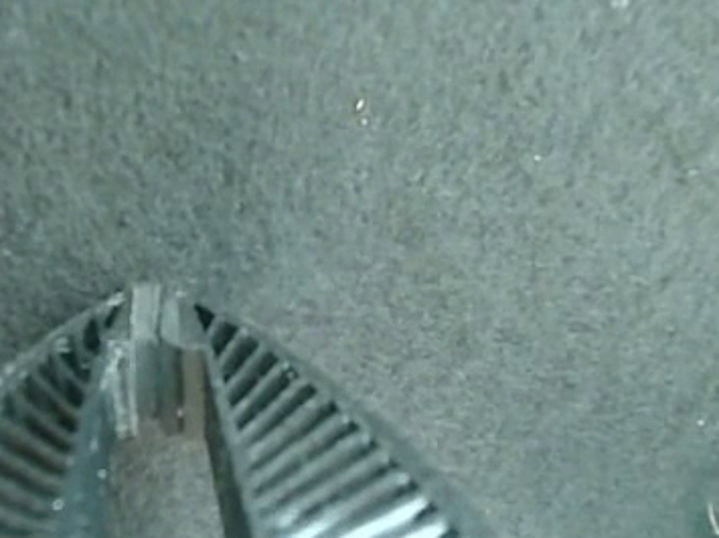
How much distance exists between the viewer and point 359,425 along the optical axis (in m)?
0.101

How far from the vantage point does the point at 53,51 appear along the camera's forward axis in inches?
5.45

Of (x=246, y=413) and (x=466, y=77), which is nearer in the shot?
(x=246, y=413)

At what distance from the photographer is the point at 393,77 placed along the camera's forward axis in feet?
0.479

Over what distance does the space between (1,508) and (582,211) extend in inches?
3.93

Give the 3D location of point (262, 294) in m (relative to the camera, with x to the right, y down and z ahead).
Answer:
(-0.016, 0.004, 0.149)

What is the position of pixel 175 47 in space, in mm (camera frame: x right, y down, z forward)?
(-29, -35, 141)

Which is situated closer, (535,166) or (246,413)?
(246,413)

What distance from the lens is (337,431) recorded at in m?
0.101

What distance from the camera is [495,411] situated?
159 mm

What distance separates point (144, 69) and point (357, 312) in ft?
0.171

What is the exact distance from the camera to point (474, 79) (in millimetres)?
148

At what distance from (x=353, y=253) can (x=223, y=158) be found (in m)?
0.026

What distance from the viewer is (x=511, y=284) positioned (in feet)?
0.506

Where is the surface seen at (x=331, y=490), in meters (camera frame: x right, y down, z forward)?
(-0.003, 0.022, 0.094)

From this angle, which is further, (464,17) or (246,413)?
(464,17)

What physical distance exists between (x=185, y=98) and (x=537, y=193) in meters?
0.058

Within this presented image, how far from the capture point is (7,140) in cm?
14.0

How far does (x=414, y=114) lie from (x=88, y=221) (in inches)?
2.16

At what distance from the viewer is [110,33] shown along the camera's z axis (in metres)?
0.139
